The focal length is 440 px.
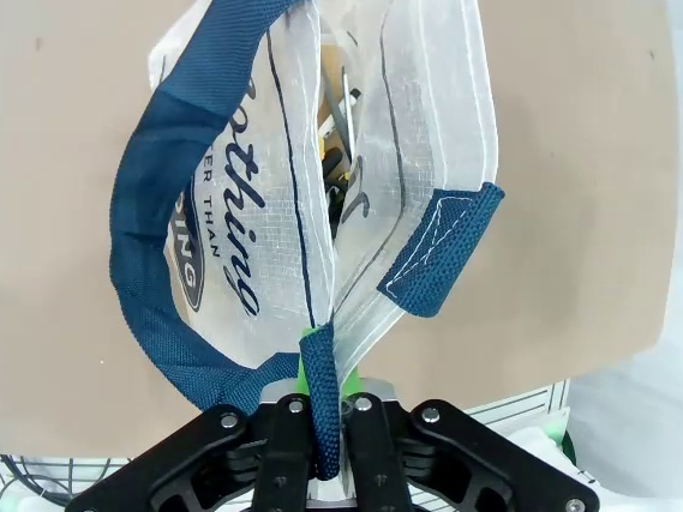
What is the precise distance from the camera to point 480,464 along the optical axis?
0.090 m

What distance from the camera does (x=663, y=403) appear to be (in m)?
0.969

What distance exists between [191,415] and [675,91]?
32.72 inches

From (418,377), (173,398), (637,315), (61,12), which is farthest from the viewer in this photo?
(637,315)

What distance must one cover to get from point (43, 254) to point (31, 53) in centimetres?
18.1

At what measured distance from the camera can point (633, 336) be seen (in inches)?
23.24

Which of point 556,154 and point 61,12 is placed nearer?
point 61,12

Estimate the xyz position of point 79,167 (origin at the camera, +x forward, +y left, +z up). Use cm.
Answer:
(31.8, 22.2, 7.6)

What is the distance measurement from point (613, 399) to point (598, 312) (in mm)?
860

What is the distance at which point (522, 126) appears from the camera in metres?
0.441

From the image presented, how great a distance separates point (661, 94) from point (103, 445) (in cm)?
88.1

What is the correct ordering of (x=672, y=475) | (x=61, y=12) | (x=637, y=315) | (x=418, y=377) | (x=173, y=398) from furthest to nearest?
(x=672, y=475), (x=637, y=315), (x=418, y=377), (x=173, y=398), (x=61, y=12)

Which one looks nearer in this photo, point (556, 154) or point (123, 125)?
point (123, 125)

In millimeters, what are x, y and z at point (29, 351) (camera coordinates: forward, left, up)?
(328, 292, -90)

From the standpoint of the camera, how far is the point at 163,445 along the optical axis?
9.4 centimetres

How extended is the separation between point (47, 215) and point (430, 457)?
36.0 centimetres

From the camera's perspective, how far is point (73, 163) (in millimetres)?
316

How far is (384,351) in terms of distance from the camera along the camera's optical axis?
442 millimetres

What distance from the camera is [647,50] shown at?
495mm

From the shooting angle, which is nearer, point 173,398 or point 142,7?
point 142,7

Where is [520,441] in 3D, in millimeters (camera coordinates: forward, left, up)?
(704, -329, -341)

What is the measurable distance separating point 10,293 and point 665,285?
0.903 m

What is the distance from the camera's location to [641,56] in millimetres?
491
